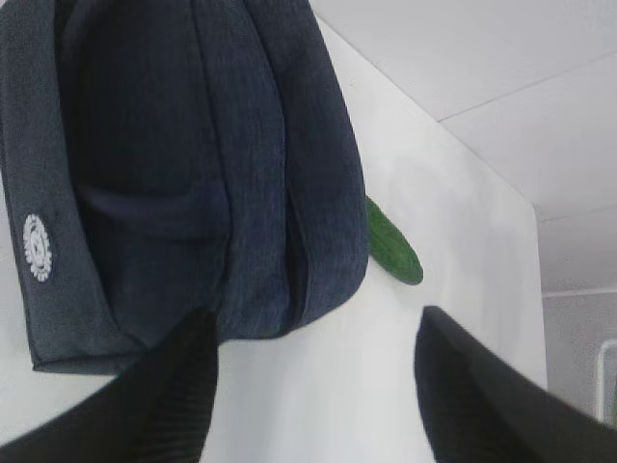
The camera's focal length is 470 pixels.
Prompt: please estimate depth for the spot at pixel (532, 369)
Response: 0.755 m

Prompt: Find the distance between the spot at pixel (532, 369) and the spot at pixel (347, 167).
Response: 0.686 m

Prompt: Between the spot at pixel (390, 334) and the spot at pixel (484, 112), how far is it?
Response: 0.344 m

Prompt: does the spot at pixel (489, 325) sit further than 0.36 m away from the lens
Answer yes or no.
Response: yes

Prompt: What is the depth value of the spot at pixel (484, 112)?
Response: 0.662 m

